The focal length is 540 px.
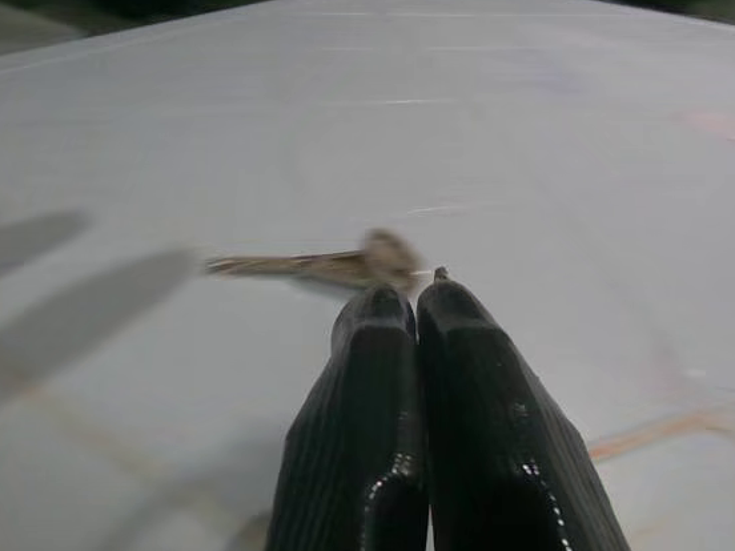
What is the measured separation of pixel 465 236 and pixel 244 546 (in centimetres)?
13.6

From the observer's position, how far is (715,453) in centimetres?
14.0

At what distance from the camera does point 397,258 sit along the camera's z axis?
7.16 inches

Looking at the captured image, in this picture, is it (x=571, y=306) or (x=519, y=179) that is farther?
(x=519, y=179)

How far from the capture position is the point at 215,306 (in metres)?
0.17

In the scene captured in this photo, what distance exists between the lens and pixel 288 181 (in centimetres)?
23.0

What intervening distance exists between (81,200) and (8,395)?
9.3 cm

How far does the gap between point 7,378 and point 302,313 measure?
80mm

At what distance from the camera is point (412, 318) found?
0.09 metres

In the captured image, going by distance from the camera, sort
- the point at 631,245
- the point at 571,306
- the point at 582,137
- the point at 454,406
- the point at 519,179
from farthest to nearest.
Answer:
the point at 582,137
the point at 519,179
the point at 631,245
the point at 571,306
the point at 454,406

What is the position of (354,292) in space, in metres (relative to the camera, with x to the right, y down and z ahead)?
(-0.004, 0.005, 0.176)

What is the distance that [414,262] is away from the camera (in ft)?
0.61

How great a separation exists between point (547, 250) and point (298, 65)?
224 mm

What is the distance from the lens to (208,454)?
127 mm

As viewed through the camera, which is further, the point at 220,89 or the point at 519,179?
the point at 220,89

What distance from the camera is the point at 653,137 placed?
31.5 cm

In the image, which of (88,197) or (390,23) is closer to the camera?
(88,197)

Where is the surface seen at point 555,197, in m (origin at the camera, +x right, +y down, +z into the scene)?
(0.084, -0.035, 0.242)

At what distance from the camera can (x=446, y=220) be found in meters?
0.22

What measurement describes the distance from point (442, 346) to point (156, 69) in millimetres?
314

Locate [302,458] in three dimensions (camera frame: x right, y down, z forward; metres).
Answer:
(-0.008, 0.021, 0.063)

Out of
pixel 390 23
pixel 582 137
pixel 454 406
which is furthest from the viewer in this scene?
pixel 390 23

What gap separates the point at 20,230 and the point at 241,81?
172mm
